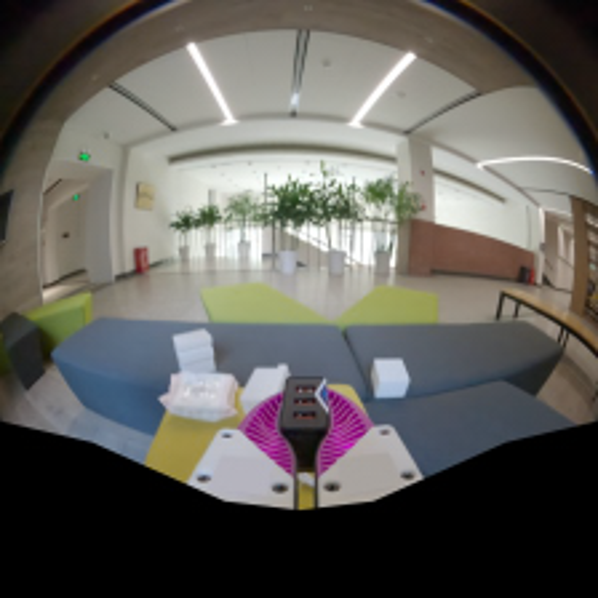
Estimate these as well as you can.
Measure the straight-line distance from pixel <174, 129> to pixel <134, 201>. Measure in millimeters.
1858 millimeters.
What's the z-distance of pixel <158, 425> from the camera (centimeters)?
62.6 centimeters.
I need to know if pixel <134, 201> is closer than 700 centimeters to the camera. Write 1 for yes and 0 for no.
1
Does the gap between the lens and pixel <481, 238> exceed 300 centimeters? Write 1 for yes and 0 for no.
1
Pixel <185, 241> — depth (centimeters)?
572.2 centimeters.
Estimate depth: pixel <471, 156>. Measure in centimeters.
355.9 centimeters.
